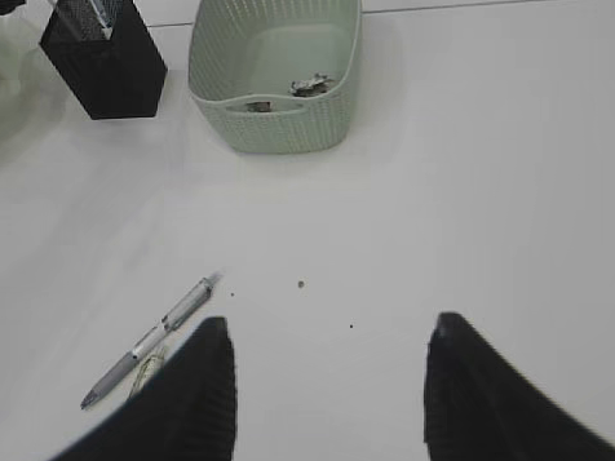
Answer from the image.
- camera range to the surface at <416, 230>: 22 in
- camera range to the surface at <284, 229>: 23 in
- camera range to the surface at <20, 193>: 26 in
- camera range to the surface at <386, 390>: 19 in
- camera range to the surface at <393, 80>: 25 in
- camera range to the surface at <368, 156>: 24 in
